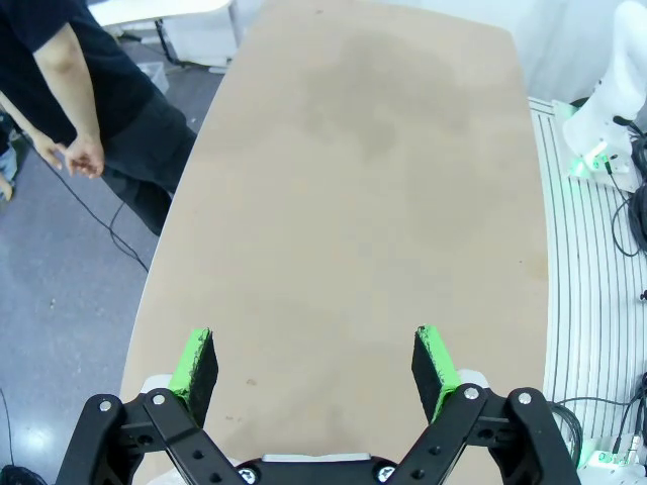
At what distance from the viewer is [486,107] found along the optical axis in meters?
0.598

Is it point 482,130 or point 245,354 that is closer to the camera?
point 245,354

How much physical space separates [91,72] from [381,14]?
636 mm

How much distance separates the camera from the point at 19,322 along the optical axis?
1374mm

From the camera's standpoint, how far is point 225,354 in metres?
0.466

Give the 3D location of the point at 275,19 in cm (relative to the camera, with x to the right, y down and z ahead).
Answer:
(-10.6, -50.5, 70.1)

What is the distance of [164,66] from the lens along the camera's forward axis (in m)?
2.023

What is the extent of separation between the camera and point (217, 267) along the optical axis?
50.9cm

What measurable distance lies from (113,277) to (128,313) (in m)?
0.191

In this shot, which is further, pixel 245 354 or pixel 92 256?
pixel 92 256

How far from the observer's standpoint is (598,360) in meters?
0.560

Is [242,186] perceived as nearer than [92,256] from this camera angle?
Yes

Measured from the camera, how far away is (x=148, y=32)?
1.945 meters

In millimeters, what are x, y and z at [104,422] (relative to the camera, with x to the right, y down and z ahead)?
(-59, 48, 79)

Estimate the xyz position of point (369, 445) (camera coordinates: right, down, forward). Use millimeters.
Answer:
(59, 253, 421)

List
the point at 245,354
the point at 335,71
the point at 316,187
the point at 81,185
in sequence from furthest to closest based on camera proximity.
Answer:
the point at 81,185
the point at 335,71
the point at 316,187
the point at 245,354

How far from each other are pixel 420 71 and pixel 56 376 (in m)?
1.817

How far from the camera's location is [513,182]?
544mm

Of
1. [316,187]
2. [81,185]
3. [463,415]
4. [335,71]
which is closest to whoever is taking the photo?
[463,415]

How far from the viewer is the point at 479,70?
0.632 metres

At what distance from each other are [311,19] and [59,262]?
160.5 cm

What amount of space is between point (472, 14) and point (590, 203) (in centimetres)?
89.7

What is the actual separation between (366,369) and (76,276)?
5.173 feet
